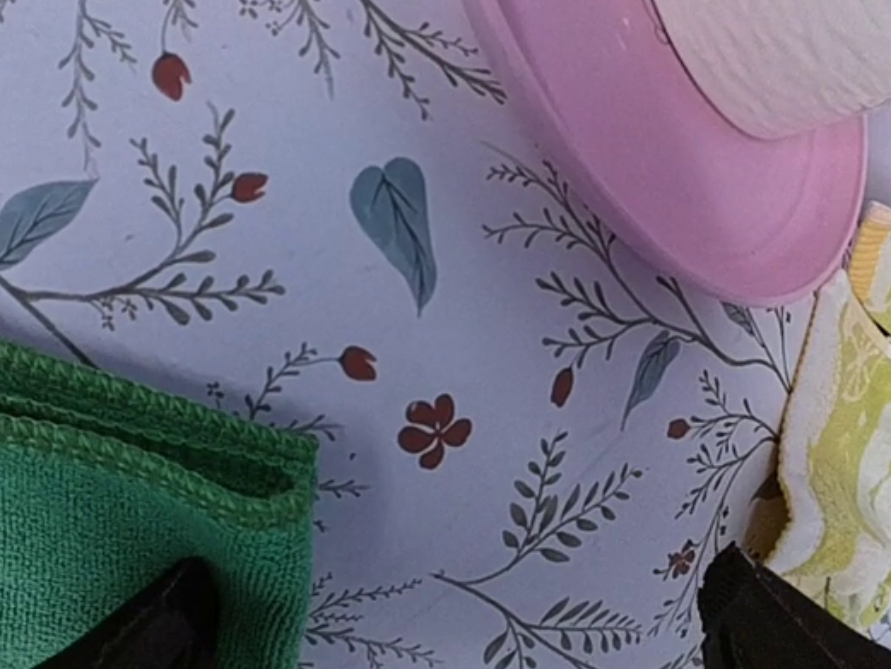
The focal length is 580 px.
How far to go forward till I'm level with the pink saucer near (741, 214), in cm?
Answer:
10.4 centimetres
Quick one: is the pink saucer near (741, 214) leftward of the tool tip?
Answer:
Nope
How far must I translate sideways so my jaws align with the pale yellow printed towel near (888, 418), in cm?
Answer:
Right 22.6 centimetres
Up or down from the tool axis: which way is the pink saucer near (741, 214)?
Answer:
Up
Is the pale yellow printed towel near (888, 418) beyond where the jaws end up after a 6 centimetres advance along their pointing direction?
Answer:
Yep
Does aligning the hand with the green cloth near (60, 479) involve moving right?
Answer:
Nope
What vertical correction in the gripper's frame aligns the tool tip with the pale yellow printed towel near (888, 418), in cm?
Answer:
Down 7.3 centimetres
